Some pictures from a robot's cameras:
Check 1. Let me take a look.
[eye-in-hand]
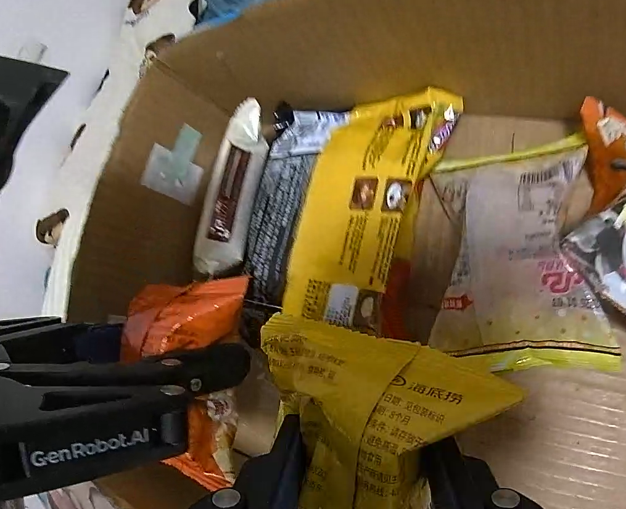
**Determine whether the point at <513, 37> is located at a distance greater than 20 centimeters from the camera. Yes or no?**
No.

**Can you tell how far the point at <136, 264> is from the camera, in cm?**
Approx. 22.5 centimeters.

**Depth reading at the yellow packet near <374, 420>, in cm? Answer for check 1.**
Approx. 8.4 centimeters.

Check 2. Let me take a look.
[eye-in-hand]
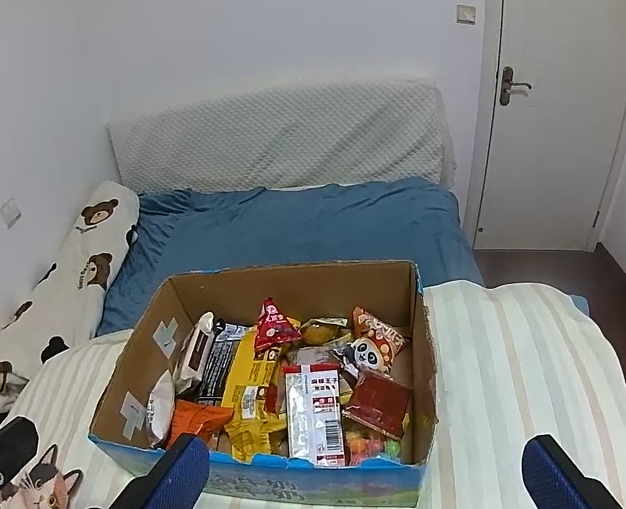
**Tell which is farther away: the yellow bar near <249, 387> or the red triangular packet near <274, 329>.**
The red triangular packet.

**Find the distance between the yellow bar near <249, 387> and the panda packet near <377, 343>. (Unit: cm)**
Approx. 18.2 centimeters.

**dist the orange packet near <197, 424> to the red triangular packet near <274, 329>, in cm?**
Approx. 13.2 centimeters.

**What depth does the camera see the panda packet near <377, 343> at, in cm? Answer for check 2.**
Approx. 45.0 centimeters.

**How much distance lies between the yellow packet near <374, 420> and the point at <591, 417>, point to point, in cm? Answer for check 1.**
Approx. 13.8 centimeters.

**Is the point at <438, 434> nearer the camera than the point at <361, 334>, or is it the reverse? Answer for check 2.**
The point at <438, 434>.

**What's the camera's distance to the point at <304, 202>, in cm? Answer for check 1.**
Approx. 20.7 centimeters.

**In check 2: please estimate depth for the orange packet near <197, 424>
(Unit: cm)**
Approx. 30.6 centimeters.

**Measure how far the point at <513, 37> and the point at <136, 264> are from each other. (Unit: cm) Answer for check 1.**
Approx. 24.5 centimeters.

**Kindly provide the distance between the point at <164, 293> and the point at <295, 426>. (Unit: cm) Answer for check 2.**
Approx. 29.0 centimeters.

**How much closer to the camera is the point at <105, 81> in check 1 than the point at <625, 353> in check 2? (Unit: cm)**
19.4 centimeters.

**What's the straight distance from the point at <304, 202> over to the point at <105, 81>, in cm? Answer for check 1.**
Approx. 112.2 centimeters.

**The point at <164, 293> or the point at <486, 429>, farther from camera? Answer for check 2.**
The point at <164, 293>.

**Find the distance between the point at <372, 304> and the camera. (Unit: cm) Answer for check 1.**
Approx. 17.6 centimeters.

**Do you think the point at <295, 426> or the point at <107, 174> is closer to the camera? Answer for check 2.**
The point at <295, 426>.

